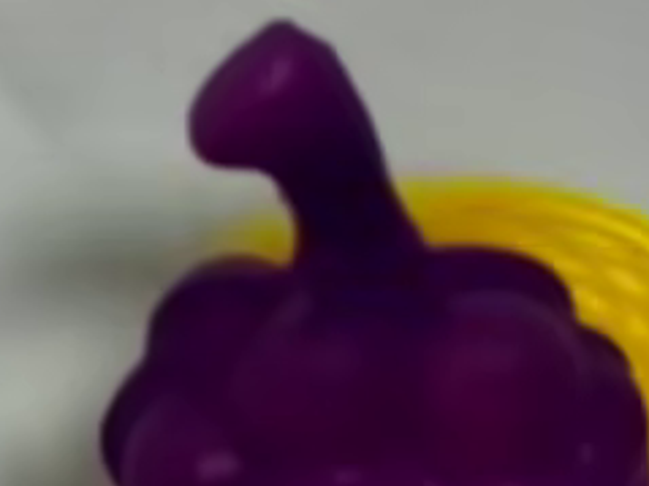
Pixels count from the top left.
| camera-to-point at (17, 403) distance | 37.9 cm |
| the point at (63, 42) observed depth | 41.3 cm |
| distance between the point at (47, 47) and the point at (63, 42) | 0.7 cm |
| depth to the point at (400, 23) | 42.9 cm |
